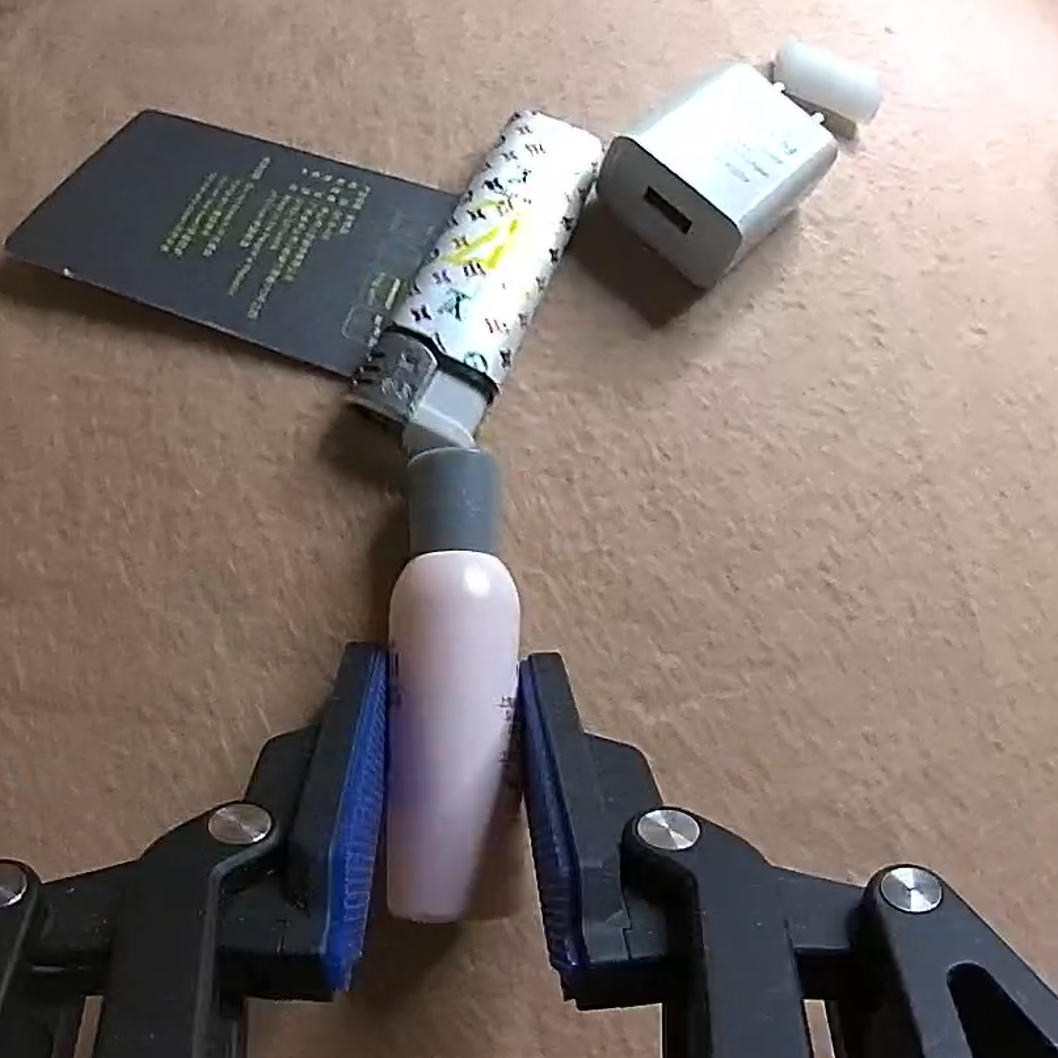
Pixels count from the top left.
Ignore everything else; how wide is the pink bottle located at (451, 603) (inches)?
0.7
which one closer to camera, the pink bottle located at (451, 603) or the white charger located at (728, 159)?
pink bottle
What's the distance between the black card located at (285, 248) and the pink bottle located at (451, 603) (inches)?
3.2
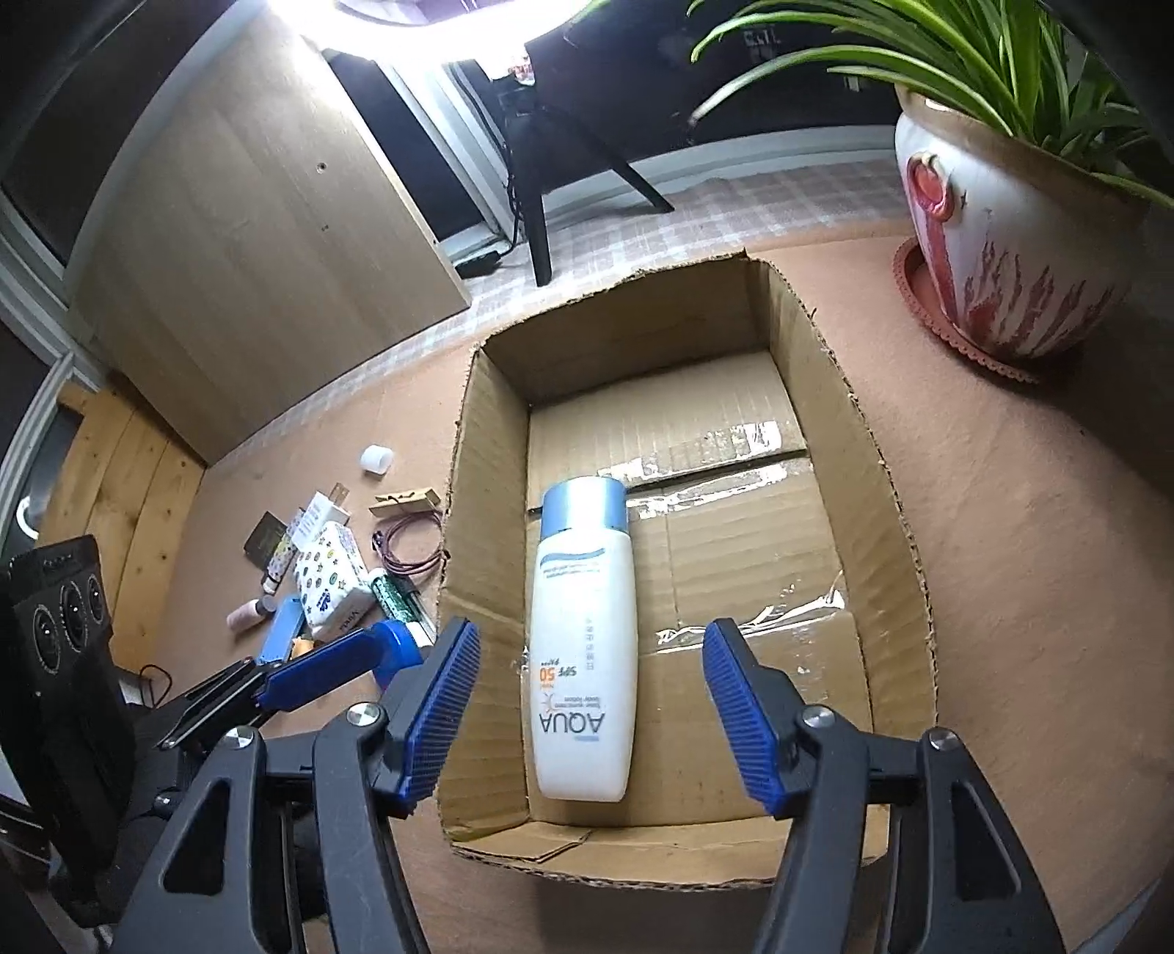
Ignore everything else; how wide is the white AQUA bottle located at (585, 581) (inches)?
1.7
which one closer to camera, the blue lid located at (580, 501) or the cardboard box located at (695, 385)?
blue lid
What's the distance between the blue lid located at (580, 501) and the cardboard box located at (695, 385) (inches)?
3.9
